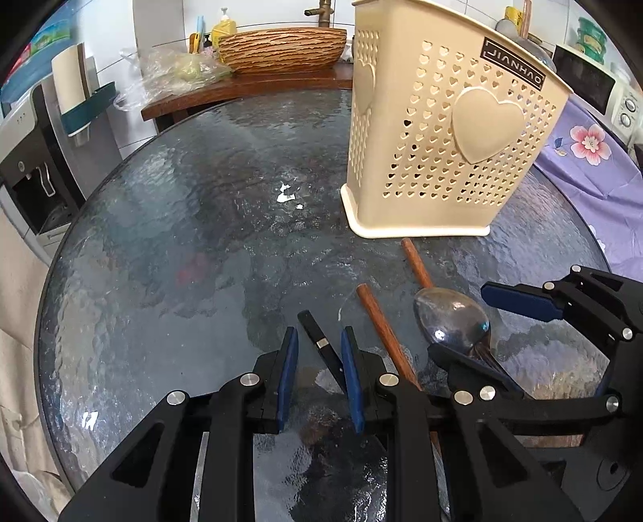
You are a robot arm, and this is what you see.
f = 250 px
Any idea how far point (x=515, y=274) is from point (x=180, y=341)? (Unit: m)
0.259
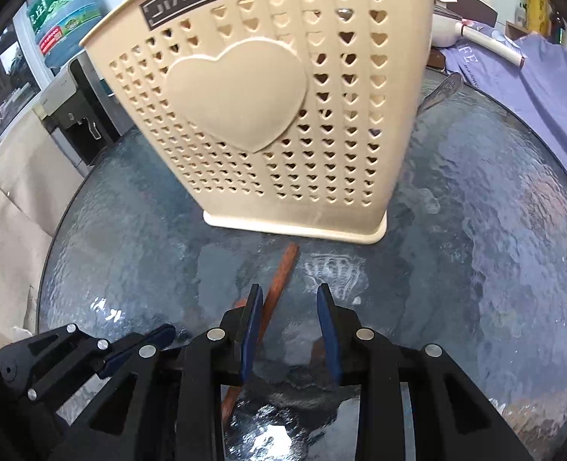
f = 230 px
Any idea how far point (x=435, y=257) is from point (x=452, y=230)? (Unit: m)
0.028
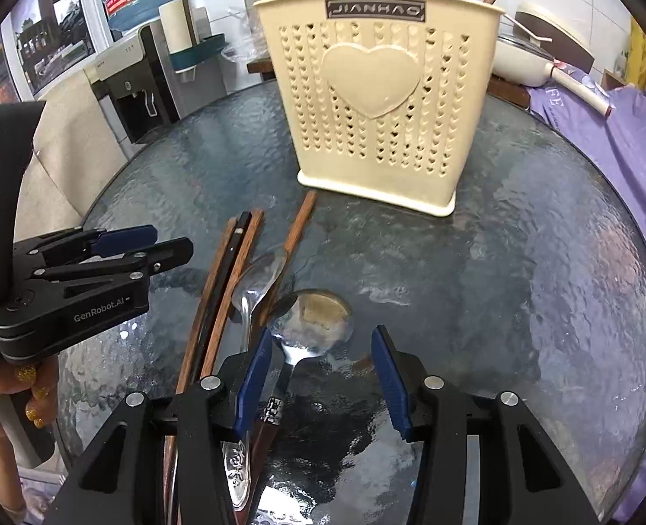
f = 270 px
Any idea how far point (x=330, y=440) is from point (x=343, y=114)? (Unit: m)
0.192
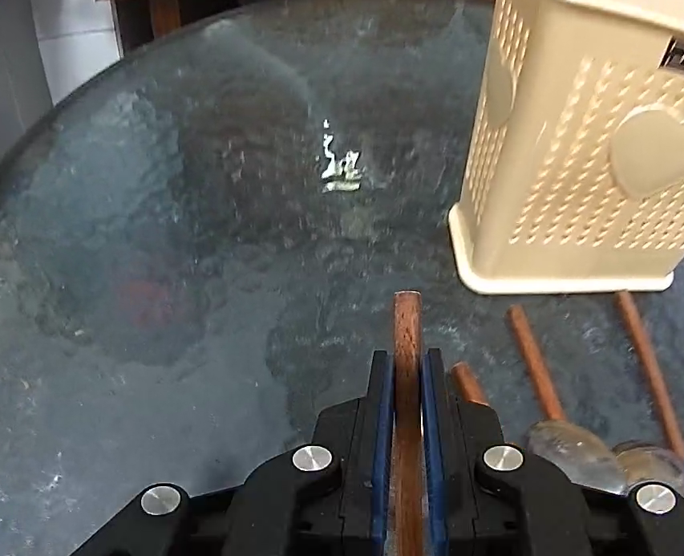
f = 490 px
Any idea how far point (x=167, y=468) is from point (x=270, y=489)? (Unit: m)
0.142
